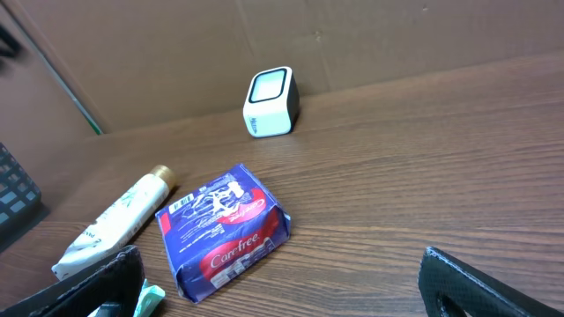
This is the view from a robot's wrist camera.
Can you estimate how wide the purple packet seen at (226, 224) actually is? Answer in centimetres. 12.3
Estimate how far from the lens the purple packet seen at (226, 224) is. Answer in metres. 0.295
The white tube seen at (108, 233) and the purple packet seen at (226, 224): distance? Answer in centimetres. 19.9
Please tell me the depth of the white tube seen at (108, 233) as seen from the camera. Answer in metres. 0.383
